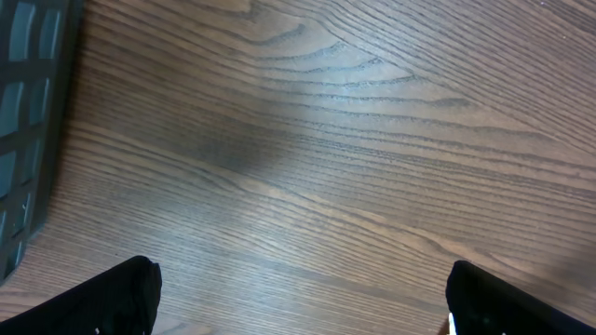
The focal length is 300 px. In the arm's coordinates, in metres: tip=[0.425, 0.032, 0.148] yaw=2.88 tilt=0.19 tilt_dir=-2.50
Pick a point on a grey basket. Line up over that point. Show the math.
Grey basket: pixel (38, 22)
Where the gripper would land: (274, 152)
Offset right in the picture ≈ -0.116 m
Offset up in the picture ≈ 0.084 m
Picture right, in the arm's axes = (cos(yaw), sin(yaw)) = (cos(2.88), sin(2.88)) = (-0.966, 0.259)
Picture up, in the arm's axes = (-sin(yaw), cos(yaw)) = (-0.259, -0.966)
Move = offset right × picture right + offset up × picture up = -0.116 × (-0.966, 0.259) + 0.084 × (-0.259, -0.966) = (0.090, -0.111) m
Goal = tip + move = (0.425, 0.032) + (0.090, -0.111) = (0.515, -0.079) m
Length of the move = √(0.090² + (-0.111)²) = 0.143 m
Lined up already (within 0.02 m)? 0.143 ≥ 0.02, so no
